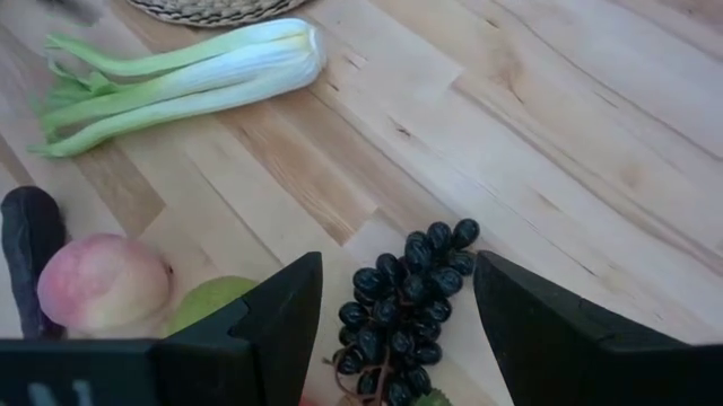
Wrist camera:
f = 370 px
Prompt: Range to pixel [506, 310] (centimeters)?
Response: 8.5 cm

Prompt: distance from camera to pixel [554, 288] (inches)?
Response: 3.1 in

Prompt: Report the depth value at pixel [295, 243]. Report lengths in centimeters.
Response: 30.0 cm

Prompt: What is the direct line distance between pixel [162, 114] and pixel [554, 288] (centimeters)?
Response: 35.1 cm

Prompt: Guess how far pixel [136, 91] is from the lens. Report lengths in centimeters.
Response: 32.6 cm

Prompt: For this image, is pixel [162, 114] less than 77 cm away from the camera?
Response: Yes

